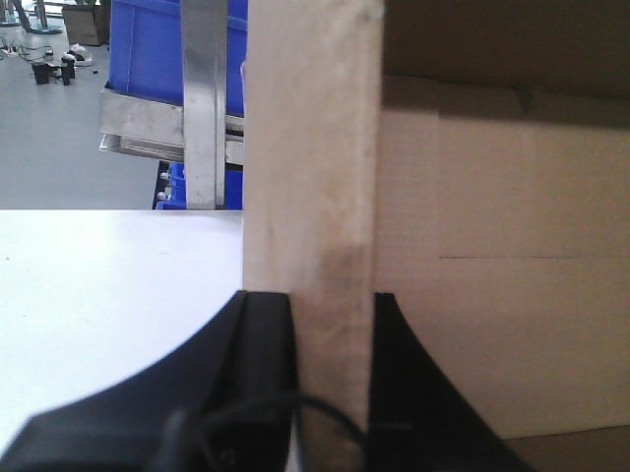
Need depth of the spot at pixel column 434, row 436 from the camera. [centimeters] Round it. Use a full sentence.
The camera is separated from the spot at pixel column 434, row 436 by 6 cm.
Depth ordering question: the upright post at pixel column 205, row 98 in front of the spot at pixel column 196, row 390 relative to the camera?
no
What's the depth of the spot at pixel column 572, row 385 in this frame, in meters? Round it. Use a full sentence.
The camera sees the spot at pixel column 572, row 385 at a depth of 0.36 m.
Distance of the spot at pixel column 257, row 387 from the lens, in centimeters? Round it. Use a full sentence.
From where the picture was taken, the spot at pixel column 257, row 387 is about 8 cm away.
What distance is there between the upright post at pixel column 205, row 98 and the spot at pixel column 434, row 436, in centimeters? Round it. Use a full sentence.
The Euclidean distance from the upright post at pixel column 205, row 98 to the spot at pixel column 434, row 436 measures 75 cm.
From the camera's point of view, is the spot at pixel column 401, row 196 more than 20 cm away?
yes
